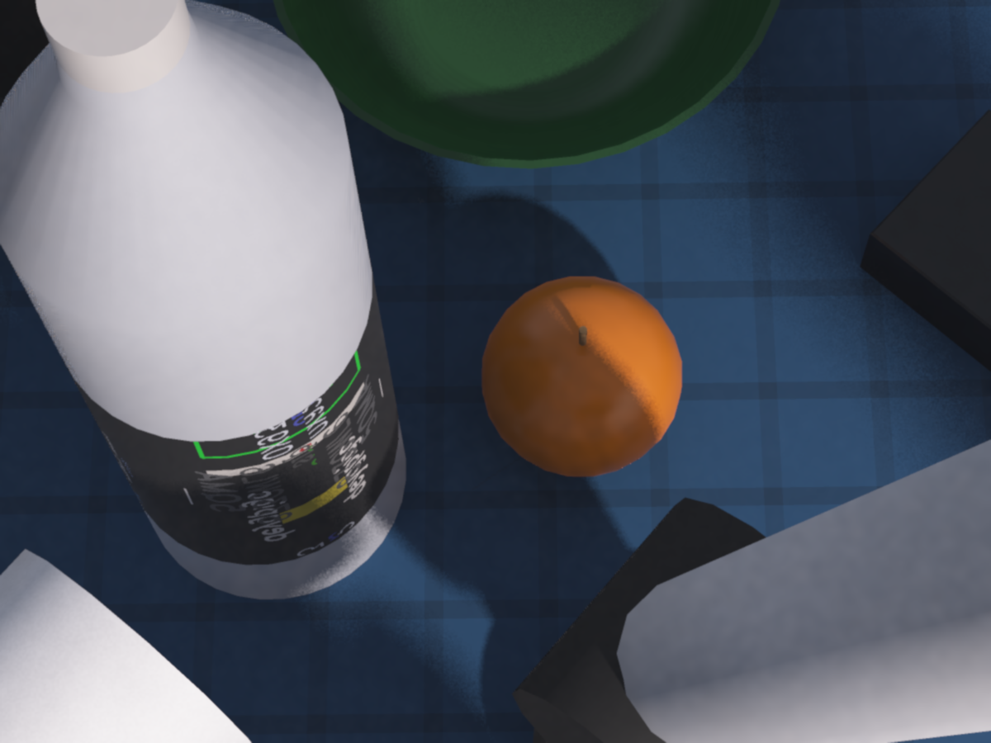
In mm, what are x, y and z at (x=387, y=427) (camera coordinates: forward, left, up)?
(698, 33, -17)

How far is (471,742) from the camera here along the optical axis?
73.6cm

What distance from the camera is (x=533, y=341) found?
0.72 m

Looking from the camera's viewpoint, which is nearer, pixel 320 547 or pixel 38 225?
pixel 38 225

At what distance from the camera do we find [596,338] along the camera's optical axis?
0.72 metres

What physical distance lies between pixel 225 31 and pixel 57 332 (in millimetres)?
96

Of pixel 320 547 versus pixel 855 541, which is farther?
pixel 320 547

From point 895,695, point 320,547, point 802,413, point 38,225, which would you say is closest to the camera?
point 895,695

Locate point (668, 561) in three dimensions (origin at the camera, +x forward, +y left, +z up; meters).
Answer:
(0.603, -0.045, -0.050)

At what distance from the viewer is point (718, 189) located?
80.5 cm

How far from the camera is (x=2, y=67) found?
0.67m

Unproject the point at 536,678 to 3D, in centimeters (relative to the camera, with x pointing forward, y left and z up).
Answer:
(60.2, -1.1, -8.0)

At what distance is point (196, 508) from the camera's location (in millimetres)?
669

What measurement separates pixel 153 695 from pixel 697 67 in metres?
0.38

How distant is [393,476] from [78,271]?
221mm

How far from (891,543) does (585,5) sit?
46.4 cm

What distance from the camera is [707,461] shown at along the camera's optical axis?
769 millimetres

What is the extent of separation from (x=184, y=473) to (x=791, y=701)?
230mm

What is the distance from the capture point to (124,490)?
0.77 m

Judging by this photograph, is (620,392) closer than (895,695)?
No

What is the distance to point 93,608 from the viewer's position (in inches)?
19.73

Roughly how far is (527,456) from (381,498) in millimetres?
49

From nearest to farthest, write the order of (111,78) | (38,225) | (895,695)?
1. (895,695)
2. (111,78)
3. (38,225)
